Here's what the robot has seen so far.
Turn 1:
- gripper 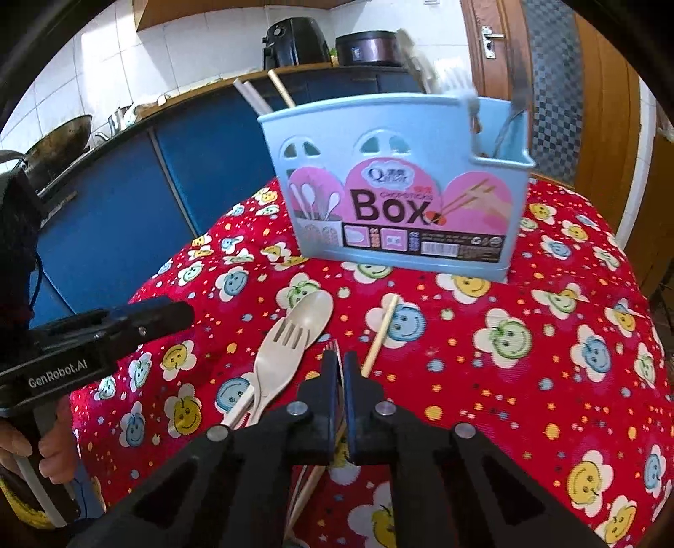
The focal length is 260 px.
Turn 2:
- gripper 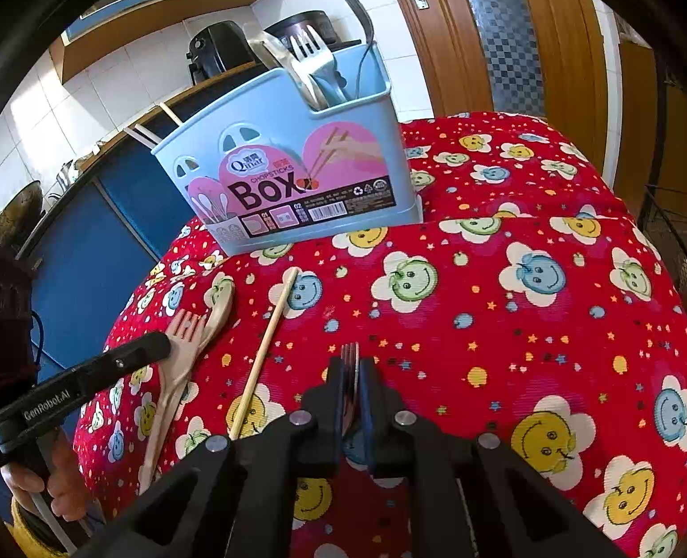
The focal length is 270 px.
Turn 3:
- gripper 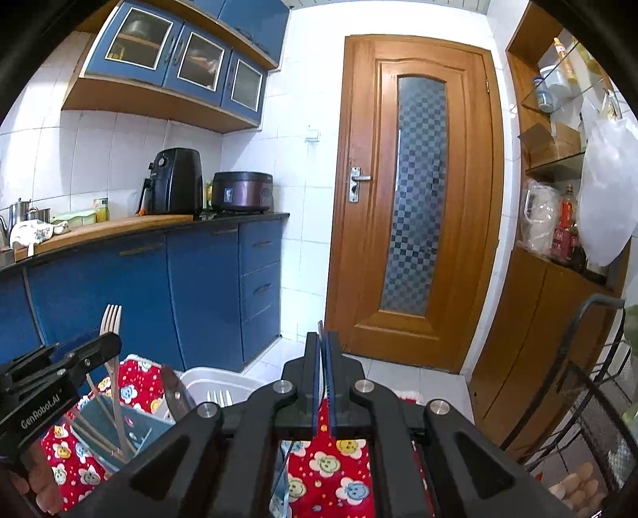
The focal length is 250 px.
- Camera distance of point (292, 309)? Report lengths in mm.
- 1484 mm
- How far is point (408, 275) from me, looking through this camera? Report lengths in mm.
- 1193 mm
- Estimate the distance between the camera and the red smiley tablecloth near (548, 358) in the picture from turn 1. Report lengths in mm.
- 117 mm
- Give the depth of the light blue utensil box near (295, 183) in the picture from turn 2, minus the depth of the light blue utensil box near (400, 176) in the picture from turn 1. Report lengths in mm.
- 35 mm
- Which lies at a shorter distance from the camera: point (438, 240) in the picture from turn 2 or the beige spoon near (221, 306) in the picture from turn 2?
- point (438, 240) in the picture from turn 2
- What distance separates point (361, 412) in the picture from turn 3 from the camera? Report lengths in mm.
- 70 mm
